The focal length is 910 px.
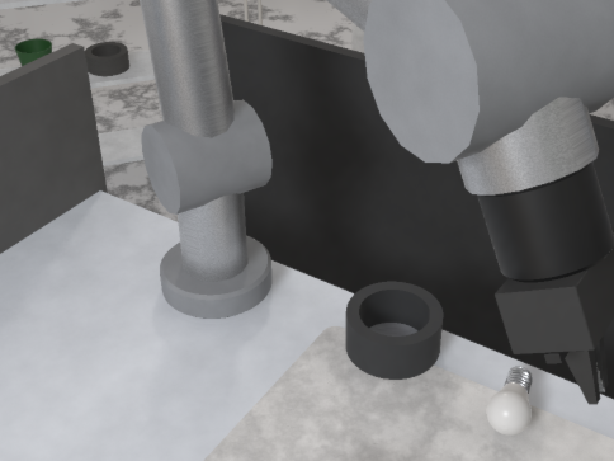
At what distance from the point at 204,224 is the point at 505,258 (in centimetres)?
53.9

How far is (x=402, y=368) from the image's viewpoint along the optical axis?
942 millimetres

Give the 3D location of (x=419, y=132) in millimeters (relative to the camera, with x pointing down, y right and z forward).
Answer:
(-52, 60, 480)

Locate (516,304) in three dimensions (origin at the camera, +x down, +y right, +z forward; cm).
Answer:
(4.0, 11.5, 49.2)

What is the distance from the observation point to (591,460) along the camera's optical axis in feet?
2.82

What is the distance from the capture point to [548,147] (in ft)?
1.51

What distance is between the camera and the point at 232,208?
0.99 metres

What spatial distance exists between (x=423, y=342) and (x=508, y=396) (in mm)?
106

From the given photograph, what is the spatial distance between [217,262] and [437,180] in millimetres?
384

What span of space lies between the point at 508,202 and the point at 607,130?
2.142ft

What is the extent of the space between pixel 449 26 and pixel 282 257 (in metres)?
1.12

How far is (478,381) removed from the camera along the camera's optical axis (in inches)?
37.41

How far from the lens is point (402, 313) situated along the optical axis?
1.01 meters

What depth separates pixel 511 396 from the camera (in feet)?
2.85

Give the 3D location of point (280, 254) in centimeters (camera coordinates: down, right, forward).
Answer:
(4.0, -4.4, 152.9)

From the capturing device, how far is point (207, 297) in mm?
1018

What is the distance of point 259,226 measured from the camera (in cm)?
152.5

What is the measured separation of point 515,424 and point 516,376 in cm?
5.9
